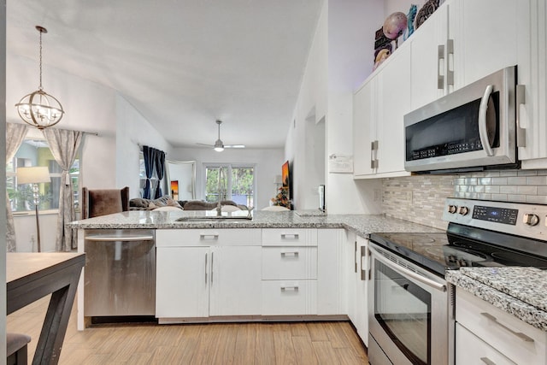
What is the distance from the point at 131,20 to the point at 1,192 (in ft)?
10.1

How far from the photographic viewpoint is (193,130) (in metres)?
7.37

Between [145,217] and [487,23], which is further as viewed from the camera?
[145,217]

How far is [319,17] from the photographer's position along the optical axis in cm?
291

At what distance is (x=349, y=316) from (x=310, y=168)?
6.43 ft

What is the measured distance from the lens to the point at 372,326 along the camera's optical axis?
1.63m

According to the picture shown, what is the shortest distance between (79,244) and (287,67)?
3.24 metres

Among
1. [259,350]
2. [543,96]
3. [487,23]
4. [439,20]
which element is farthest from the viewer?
[259,350]

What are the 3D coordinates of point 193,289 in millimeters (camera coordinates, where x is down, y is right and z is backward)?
(814, -609, -2105)

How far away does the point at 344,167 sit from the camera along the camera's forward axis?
262cm

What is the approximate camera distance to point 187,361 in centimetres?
175

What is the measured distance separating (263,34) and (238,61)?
28.5 inches

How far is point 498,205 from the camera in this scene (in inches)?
48.0

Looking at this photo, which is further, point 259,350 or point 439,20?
point 259,350

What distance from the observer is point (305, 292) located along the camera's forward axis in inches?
84.0

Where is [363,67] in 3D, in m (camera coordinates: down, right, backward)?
(-1.10, 0.86, -2.64)

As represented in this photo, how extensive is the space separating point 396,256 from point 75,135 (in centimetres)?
552

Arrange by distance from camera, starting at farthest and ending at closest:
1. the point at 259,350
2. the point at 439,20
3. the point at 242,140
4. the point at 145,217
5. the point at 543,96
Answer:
the point at 242,140, the point at 145,217, the point at 259,350, the point at 439,20, the point at 543,96

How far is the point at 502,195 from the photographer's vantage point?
1303mm

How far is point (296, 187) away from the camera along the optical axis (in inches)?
202

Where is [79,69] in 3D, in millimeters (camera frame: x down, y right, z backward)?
(-1817, -3132, -4449)

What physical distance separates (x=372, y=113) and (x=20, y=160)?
18.2ft
